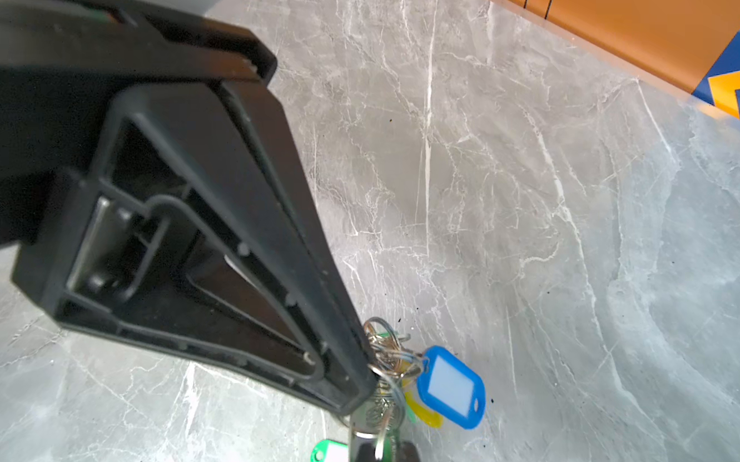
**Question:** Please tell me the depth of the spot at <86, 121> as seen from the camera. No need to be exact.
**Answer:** About 3 inches

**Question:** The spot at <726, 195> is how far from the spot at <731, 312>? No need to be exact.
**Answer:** About 4 inches

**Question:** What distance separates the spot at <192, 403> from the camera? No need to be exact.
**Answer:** About 12 inches

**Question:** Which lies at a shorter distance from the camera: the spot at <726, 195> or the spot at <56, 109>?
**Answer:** The spot at <56, 109>

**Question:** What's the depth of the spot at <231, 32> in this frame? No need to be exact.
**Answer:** About 5 inches

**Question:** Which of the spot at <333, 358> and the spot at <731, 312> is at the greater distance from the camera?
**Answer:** The spot at <731, 312>

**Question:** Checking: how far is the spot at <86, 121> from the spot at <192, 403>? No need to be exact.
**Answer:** About 11 inches

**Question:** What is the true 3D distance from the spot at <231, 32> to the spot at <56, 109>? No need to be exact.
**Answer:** About 3 inches

